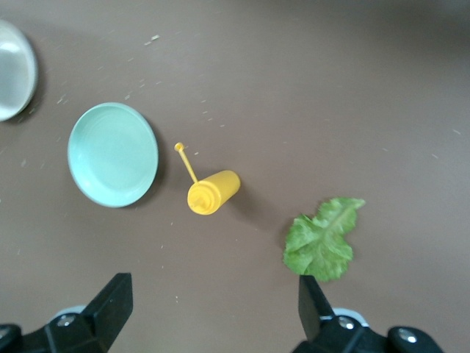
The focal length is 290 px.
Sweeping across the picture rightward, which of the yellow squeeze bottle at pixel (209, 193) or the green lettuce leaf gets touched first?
the yellow squeeze bottle
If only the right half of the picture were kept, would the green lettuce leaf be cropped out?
no
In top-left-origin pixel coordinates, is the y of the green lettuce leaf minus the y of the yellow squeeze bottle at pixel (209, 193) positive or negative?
positive
